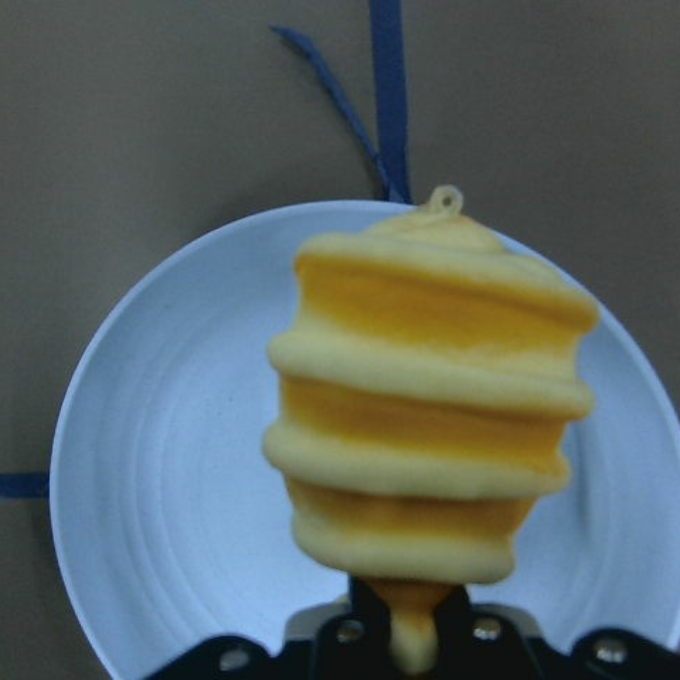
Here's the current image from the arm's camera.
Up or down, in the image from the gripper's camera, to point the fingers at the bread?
Up.
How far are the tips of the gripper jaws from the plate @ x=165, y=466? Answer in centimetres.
Approximately 10.5cm.
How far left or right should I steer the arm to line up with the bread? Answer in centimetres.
Right by 0.3cm.
